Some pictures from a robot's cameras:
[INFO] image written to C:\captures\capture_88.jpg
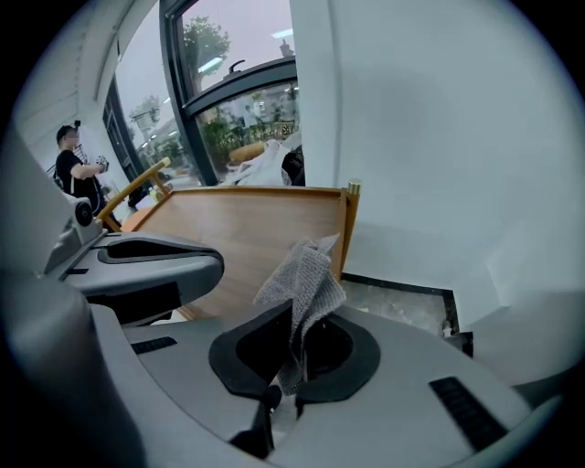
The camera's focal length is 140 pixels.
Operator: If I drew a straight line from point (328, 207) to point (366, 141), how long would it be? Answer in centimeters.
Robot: 25.4
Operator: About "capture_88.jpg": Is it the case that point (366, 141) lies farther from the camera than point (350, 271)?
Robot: No
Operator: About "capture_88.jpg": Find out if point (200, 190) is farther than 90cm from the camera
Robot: No
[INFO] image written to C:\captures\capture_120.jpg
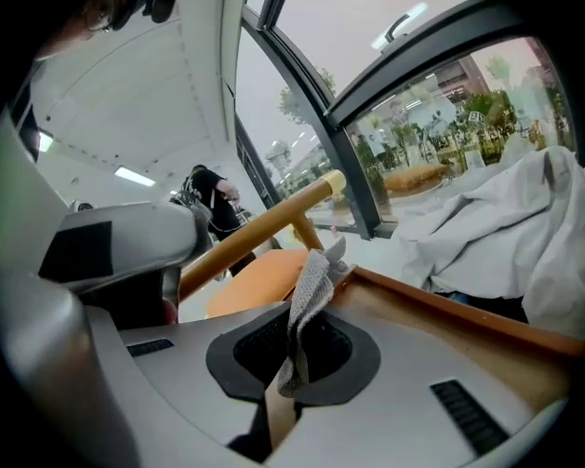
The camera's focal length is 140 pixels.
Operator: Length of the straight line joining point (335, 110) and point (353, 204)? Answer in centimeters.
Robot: 45.2
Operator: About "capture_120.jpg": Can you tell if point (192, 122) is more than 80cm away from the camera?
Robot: Yes
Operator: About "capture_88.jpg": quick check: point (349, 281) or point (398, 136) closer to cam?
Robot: point (398, 136)
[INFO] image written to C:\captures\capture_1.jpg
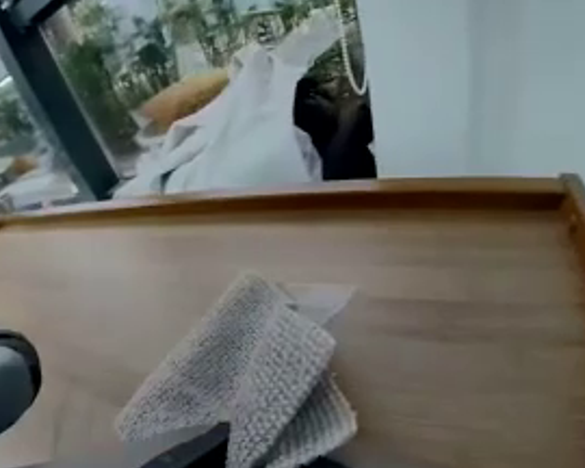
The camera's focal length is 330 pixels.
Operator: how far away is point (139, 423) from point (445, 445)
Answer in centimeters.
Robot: 12.3
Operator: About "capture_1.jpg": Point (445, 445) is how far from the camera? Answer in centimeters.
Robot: 9.5
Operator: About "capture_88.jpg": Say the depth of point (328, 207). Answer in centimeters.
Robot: 24.7
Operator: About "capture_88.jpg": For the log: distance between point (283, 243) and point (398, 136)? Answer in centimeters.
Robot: 40.2
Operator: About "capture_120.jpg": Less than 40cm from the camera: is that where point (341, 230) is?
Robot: No
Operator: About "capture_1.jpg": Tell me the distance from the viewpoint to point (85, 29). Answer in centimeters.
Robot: 68.6
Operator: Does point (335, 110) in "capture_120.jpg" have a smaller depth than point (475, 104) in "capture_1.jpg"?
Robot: No
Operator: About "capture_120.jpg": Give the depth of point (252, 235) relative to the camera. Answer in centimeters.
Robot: 14.2
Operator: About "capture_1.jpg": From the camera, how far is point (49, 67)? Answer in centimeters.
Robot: 74.2
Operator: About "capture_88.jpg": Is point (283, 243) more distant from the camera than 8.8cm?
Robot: Yes
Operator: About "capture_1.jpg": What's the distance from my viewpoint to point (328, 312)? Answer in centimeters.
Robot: 14.7
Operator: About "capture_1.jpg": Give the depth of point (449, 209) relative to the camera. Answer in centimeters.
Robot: 17.5
